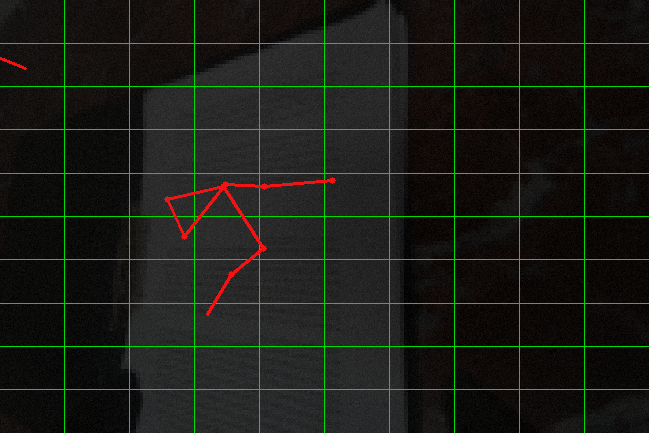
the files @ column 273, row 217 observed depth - 19.7 cm
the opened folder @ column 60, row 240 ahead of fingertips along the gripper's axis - 21.8 cm
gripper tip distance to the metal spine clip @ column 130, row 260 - 20.6 cm
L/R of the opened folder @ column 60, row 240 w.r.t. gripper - left
